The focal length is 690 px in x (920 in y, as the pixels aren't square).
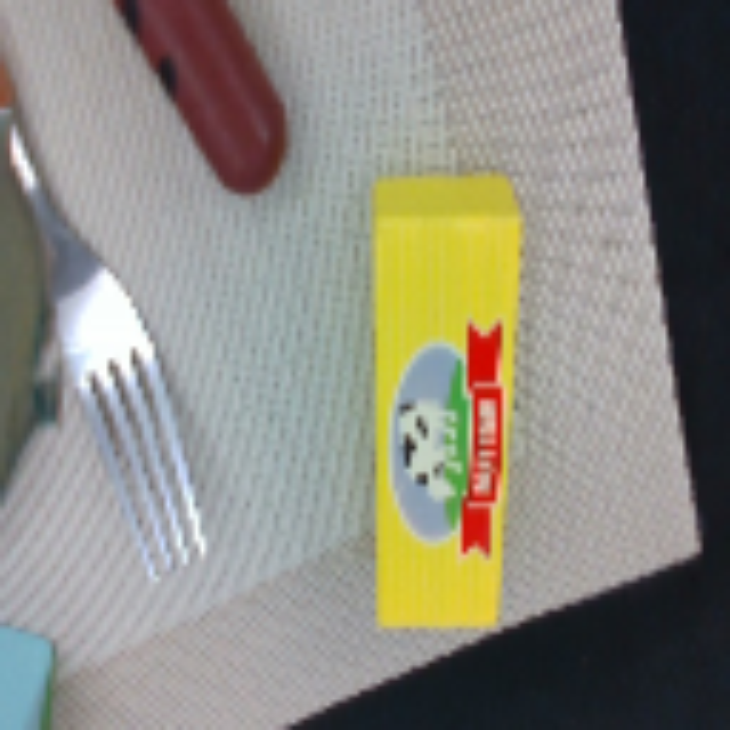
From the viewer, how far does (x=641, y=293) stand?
19.9 cm

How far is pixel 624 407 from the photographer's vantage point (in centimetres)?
20.4

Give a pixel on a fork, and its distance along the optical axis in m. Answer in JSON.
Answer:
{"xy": [116, 373], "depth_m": 0.199}

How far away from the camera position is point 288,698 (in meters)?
0.237

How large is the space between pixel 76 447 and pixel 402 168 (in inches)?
4.53

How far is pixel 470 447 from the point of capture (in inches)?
7.37

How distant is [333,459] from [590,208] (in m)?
0.091

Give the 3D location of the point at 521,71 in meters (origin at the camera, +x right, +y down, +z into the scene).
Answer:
(0.042, -0.060, 0.185)

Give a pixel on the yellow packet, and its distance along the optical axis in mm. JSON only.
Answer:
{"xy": [447, 396], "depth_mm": 183}

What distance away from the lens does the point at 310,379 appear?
0.202m

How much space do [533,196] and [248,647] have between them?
0.467 feet

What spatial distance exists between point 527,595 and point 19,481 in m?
0.161

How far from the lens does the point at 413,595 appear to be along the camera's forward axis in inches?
7.93

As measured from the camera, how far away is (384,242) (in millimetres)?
171

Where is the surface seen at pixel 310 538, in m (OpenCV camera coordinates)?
(-0.017, 0.040, 0.220)

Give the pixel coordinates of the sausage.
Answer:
(213, 88)

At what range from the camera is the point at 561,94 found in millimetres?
187
